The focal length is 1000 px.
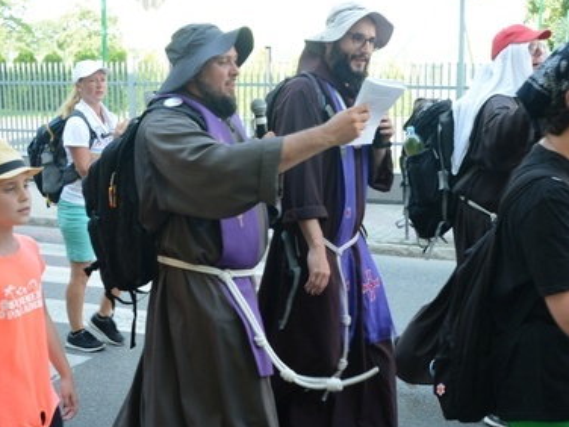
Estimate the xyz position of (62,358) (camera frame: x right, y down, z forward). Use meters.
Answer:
(-0.73, 0.48, 3.33)

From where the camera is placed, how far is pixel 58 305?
7.70m

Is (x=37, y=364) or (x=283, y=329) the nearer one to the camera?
(x=37, y=364)

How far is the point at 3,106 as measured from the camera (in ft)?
52.0

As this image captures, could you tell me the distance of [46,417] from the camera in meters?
3.17

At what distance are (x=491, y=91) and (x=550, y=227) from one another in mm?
2483

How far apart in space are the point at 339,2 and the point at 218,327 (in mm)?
1616

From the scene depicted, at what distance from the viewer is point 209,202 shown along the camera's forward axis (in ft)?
10.4

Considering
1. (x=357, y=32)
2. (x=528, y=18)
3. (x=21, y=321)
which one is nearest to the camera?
(x=21, y=321)

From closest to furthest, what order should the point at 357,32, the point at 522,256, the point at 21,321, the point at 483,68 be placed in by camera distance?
1. the point at 522,256
2. the point at 21,321
3. the point at 357,32
4. the point at 483,68

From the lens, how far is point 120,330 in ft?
22.4

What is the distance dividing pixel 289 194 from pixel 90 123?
2716 mm

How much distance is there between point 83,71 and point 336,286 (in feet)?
9.86

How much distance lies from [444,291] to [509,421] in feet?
5.78

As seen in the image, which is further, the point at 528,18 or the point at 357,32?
the point at 528,18

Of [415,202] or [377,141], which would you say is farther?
[415,202]

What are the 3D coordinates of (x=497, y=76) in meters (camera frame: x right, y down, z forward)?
(1.02, -0.66, 4.76)

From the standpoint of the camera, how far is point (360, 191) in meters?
4.25

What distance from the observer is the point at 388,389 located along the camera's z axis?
14.0ft

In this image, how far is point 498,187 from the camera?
4767mm

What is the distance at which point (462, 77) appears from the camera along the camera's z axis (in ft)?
39.4

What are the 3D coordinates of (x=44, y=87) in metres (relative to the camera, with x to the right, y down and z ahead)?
(-3.61, -1.90, 15.46)

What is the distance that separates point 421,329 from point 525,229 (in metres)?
2.15
